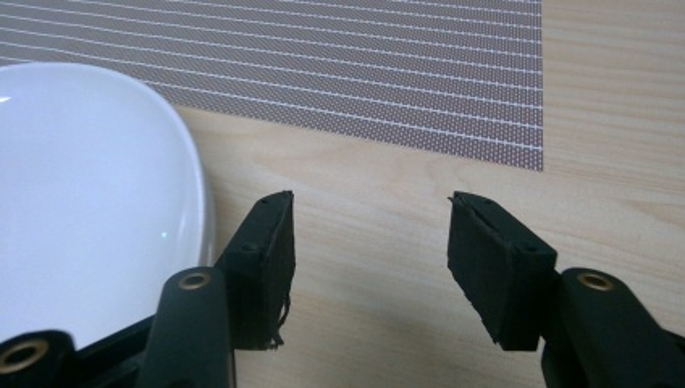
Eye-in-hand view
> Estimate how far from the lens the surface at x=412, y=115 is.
6.9 in
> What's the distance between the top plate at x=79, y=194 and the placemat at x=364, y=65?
6.1 in
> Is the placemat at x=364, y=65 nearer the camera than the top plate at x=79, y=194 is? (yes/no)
No
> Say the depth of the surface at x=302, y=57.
7.9 in
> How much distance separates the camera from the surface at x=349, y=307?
5.1 in
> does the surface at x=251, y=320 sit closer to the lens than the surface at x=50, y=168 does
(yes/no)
Yes
